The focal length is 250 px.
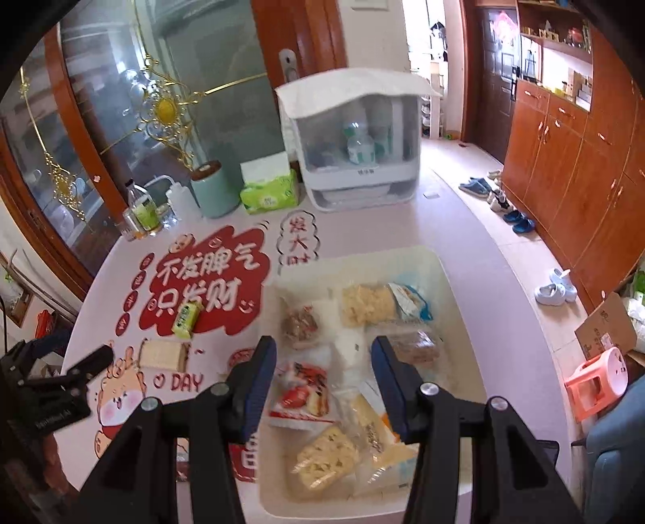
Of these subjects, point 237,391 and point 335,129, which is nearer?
point 237,391

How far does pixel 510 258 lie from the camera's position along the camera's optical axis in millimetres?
1230

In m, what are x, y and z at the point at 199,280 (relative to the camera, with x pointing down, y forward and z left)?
(0.008, 0.475, 0.261)

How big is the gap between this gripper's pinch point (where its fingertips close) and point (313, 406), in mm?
162

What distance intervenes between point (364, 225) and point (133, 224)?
2.297 ft

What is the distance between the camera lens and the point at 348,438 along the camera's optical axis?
0.237 m

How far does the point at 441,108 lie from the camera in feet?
7.251

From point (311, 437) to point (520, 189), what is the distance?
2136 millimetres

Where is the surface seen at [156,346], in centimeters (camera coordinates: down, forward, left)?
(13.1, 37.3, 31.5)

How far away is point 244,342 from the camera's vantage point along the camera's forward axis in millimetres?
372

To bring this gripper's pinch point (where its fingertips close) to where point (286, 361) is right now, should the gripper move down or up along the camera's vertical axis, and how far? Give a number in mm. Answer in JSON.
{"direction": "down", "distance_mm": 66}

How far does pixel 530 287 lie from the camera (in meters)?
1.081

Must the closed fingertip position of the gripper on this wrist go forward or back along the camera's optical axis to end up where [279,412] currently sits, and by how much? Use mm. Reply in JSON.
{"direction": "forward", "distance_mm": 117}

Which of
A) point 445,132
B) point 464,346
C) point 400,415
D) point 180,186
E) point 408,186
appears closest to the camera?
point 400,415

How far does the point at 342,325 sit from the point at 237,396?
0.959 ft

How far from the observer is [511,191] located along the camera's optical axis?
1496 millimetres

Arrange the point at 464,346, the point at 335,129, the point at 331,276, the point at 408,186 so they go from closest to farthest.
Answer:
the point at 464,346 → the point at 331,276 → the point at 335,129 → the point at 408,186

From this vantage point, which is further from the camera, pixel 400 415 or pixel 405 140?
pixel 405 140

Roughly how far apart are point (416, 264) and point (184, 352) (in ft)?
1.336

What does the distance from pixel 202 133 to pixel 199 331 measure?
1.707 feet

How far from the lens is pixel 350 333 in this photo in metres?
0.349

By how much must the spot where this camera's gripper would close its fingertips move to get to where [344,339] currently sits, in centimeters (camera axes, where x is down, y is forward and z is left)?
(5.4, 22.0, -2.9)

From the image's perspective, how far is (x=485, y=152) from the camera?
85.19 inches

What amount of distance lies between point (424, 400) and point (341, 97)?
1.421 feet

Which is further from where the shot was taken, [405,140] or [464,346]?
[405,140]

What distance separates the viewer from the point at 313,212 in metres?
0.552

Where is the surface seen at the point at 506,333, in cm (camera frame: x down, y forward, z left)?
(8.9, 30.6, -29.2)
